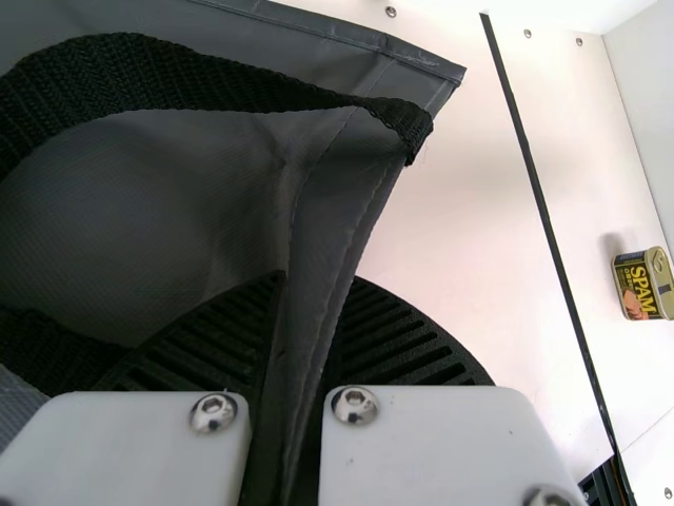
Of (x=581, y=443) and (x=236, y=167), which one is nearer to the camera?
(x=236, y=167)

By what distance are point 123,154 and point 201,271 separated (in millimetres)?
78

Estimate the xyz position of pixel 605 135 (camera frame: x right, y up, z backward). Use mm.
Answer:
(432, 179, -655)

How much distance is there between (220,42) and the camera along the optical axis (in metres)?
0.300

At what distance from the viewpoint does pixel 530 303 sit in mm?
492

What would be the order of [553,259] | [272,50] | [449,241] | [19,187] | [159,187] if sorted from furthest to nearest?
1. [553,259]
2. [449,241]
3. [272,50]
4. [159,187]
5. [19,187]

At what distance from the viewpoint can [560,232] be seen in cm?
54.9

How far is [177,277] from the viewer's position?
226 mm

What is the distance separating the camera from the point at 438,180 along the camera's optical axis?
0.461 meters

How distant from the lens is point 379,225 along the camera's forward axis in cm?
41.0

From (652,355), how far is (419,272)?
0.438 meters

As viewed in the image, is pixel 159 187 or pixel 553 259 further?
pixel 553 259

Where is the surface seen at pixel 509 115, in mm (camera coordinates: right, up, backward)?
(230, 175, -546)

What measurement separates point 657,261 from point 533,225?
0.200 meters

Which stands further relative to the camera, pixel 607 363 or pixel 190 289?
pixel 607 363

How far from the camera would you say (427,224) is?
1.443 feet

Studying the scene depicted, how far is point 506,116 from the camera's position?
54.1cm

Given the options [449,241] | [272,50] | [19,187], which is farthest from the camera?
[449,241]

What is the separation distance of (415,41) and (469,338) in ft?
1.147

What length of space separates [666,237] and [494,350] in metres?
0.470

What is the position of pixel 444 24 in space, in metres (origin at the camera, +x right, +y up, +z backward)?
(0.138, 0.283, -0.520)

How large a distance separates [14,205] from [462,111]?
1.509 feet

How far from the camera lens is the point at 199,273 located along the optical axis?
23.2 centimetres
